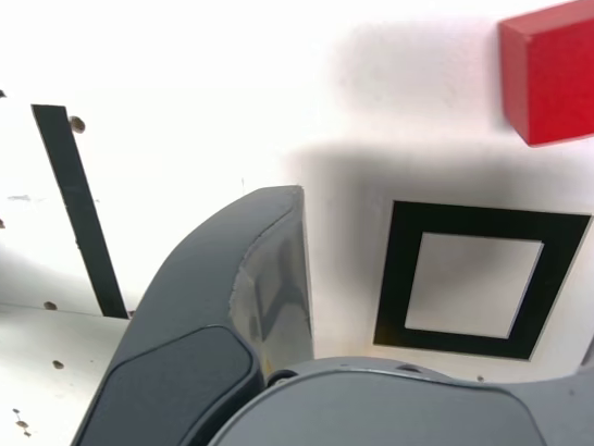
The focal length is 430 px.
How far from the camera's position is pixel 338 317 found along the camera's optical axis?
0.873 feet

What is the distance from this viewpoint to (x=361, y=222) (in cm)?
22.8

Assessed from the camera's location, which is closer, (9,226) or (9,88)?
(9,88)

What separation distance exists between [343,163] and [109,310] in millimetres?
197

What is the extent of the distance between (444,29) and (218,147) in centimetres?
11.7

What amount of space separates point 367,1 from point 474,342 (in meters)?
0.203

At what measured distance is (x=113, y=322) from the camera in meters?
0.301

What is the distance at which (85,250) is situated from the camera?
0.881ft

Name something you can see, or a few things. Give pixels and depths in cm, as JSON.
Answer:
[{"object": "single straight black tape strip", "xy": [79, 207], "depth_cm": 25.1}, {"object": "red cube", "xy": [580, 66], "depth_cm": 14.0}]

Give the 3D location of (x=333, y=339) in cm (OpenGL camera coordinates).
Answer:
(2.4, -7.7, -27.7)

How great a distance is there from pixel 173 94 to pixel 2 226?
15.6 centimetres

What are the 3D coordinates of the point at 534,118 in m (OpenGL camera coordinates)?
(0.085, 0.037, -0.150)

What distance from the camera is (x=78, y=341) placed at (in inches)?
12.52

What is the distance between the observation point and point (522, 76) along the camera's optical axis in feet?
0.490

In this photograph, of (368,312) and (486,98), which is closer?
(486,98)

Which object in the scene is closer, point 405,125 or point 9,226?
point 405,125

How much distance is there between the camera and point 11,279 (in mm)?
293

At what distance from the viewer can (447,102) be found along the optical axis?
19.0 cm
